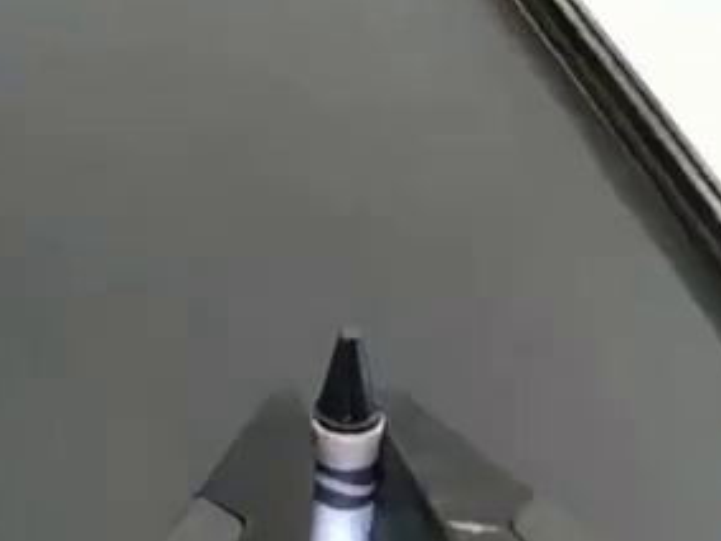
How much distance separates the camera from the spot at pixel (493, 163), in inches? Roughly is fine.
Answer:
16 inches.
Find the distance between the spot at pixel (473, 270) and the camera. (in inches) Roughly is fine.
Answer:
14 inches.
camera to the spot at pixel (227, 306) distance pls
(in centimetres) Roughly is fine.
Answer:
31 centimetres.
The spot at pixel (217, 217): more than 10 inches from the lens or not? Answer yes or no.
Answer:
Yes.
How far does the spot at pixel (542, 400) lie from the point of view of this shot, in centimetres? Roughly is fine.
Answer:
34 centimetres.
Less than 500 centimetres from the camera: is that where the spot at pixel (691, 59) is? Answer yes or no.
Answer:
Yes.
